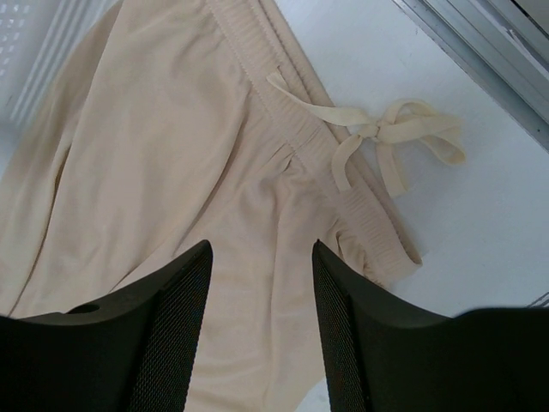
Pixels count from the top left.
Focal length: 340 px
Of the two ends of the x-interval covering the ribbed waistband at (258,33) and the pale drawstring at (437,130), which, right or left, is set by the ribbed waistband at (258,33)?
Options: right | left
left
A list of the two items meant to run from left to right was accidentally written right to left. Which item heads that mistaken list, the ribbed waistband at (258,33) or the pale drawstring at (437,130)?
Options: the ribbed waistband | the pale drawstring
the pale drawstring
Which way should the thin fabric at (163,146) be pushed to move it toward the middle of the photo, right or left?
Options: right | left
right
